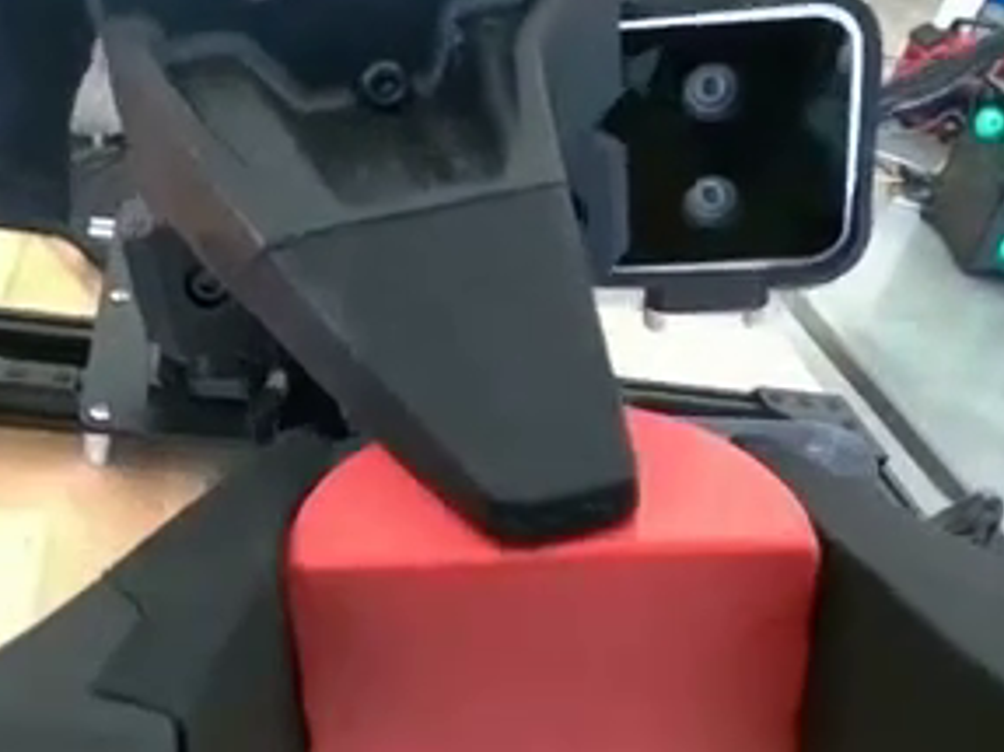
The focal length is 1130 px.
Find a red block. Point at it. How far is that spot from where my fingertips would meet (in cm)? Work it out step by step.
Where the fingertips would meet: at (520, 510), depth ≈ 10.9 cm
Red block: at (561, 687), depth ≈ 8.5 cm
Ahead = object depth - fingertip depth = 8.5 - 10.9 = -2.4 cm
Right of the fingertips ≈ 0.1 cm
Down from the fingertips ≈ 0.9 cm
Distance = sqrt(ahead^2 + right^2 + down^2) = sqrt((-2.4)^2 + 0.1^2 + 0.9^2) = 2.6 cm
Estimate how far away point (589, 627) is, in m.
0.084
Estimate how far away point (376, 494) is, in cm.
9.0
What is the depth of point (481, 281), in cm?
9.5
